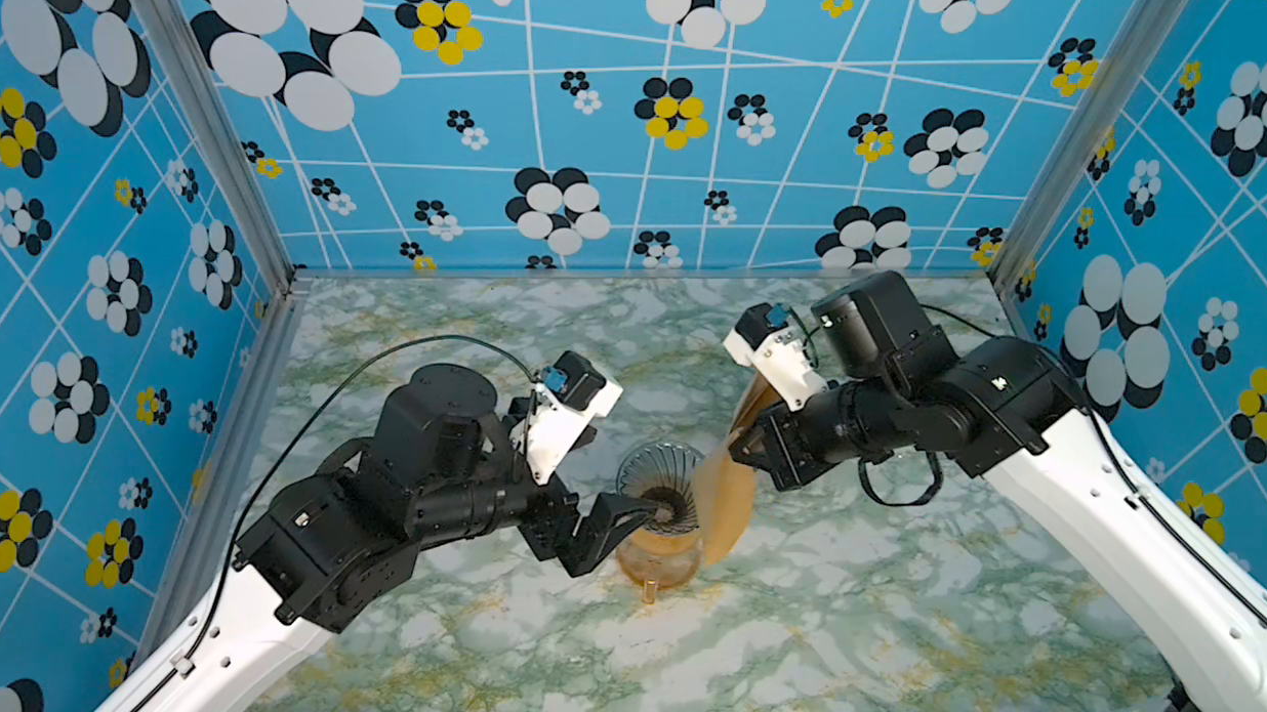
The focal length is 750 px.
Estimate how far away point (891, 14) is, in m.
0.948
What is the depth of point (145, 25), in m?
0.903
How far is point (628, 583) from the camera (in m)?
0.902
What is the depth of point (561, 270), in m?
1.277
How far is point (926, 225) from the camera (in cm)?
118.9
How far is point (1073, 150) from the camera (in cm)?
105.0
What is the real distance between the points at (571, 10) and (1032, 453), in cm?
74.9
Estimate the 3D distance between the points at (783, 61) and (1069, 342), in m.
0.597
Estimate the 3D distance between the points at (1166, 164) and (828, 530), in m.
0.606
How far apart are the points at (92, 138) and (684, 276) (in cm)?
82.1
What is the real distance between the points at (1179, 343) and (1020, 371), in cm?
61.0
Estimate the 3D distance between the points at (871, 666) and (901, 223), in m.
0.676
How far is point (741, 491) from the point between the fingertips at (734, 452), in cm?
3.6
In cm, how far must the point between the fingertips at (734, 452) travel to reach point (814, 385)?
11.0
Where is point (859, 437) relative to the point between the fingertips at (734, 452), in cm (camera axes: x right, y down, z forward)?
7.3, -2.9, -12.3
